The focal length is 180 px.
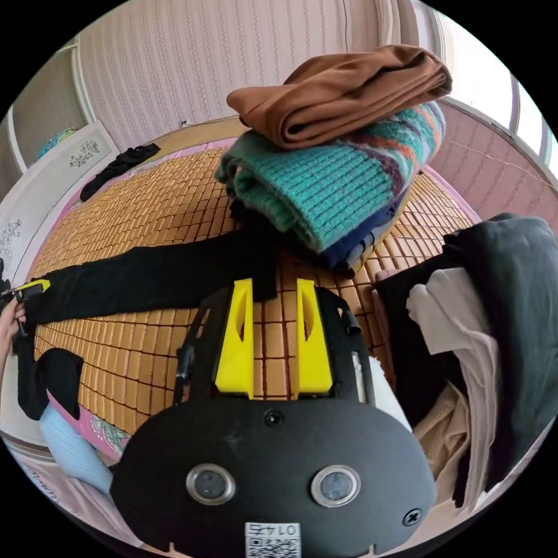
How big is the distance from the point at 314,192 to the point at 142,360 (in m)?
0.312

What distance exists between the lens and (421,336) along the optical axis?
133 mm

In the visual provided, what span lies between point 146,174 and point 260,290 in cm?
83.1

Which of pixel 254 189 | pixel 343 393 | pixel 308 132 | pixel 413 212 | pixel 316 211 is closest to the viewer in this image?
pixel 343 393

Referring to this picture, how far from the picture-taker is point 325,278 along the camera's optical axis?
25.6cm

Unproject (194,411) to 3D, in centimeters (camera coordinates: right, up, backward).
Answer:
(-2.7, -4.2, -4.3)

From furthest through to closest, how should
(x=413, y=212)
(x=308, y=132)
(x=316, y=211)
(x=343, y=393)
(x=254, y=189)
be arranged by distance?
1. (x=413, y=212)
2. (x=254, y=189)
3. (x=316, y=211)
4. (x=308, y=132)
5. (x=343, y=393)

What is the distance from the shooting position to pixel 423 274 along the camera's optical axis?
0.496 feet

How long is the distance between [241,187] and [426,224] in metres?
0.407

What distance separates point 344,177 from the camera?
148 millimetres

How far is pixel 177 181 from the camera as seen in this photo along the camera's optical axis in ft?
1.570

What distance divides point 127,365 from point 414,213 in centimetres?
64.8

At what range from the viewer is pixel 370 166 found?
143mm

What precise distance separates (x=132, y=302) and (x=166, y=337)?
9.8 centimetres

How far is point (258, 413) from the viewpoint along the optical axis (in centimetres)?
4.5

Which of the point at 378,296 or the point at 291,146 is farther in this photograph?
the point at 378,296

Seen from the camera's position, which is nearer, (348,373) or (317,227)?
(348,373)

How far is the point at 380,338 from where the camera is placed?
200 millimetres

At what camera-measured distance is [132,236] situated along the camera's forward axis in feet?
1.160

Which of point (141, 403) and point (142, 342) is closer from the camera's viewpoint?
point (141, 403)

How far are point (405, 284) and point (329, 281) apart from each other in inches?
4.32

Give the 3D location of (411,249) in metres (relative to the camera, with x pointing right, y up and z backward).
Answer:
(0.249, 0.055, -0.275)

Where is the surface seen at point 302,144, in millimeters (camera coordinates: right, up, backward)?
(19, 109, -119)
